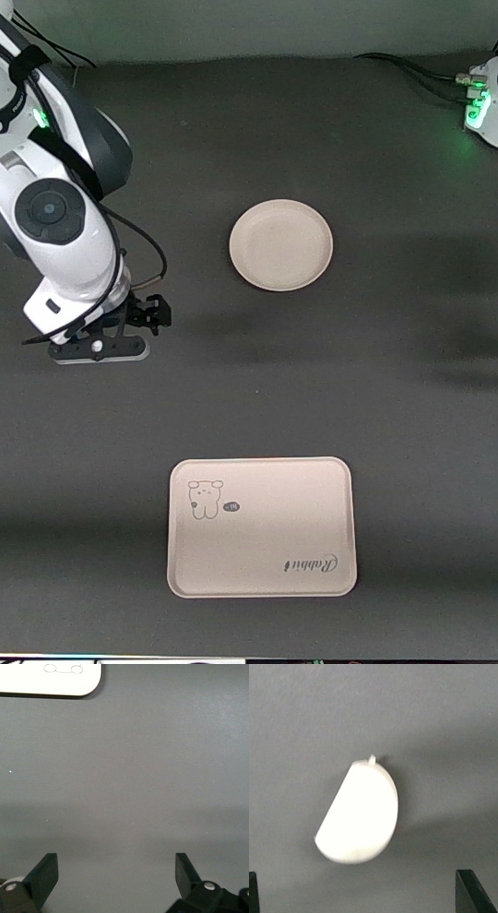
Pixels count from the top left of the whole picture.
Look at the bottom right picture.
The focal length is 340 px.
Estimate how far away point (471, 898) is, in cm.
12.3
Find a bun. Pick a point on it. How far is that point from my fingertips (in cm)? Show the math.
Where the fingertips would meet: pixel (357, 892), depth ≈ 16.4 cm
Bun: pixel (358, 812), depth ≈ 22.2 cm
Ahead = object depth − fingertip depth = 22.2 − 16.4 = 5.8 cm
Right of the fingertips ≈ -0.3 cm
Down from the fingertips ≈ -3.1 cm
Straight-line distance = √(ahead² + right² + down²) = √(5.8² + (-0.3)² + (-3.1)²) = 6.6 cm
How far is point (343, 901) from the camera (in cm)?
25.8
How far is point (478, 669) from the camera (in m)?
0.222
